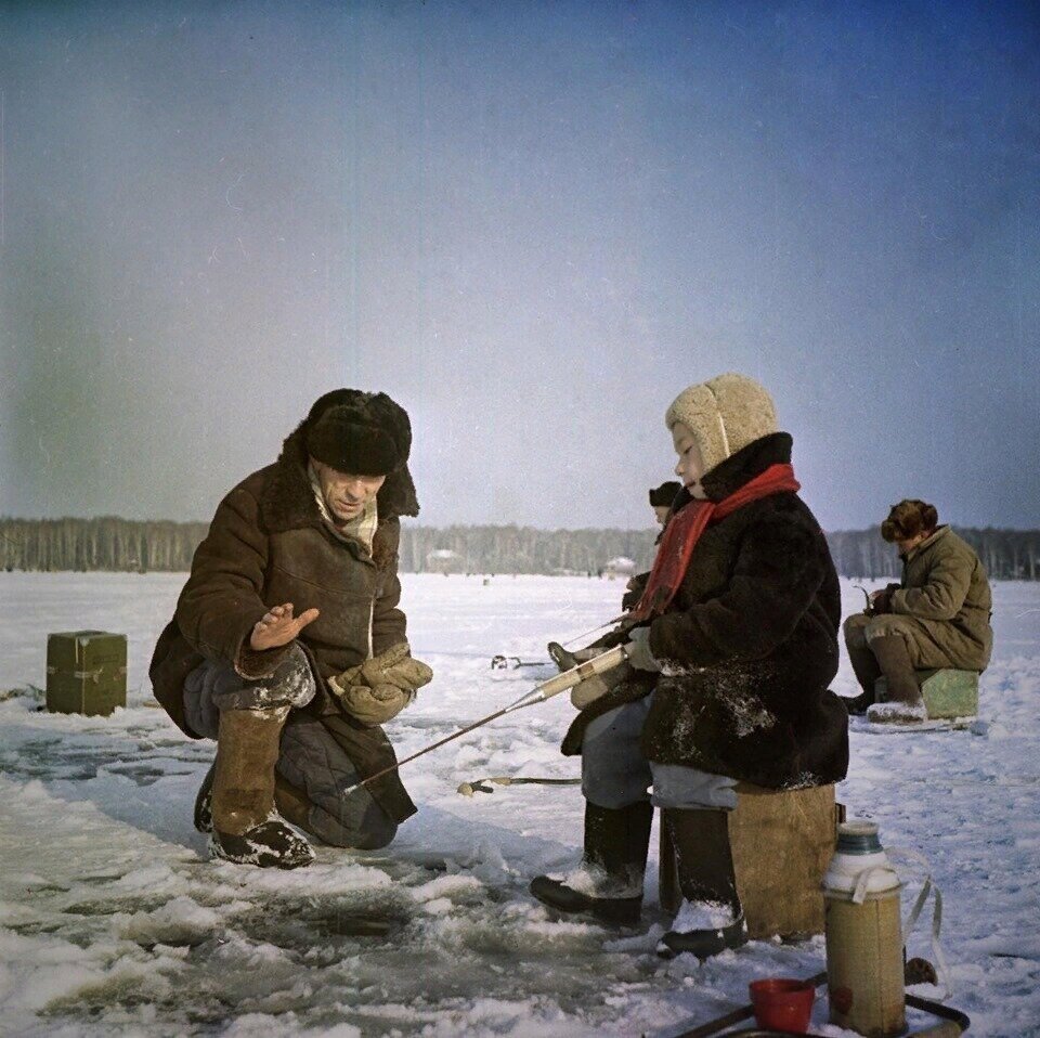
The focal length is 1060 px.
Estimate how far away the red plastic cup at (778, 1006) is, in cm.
214.5
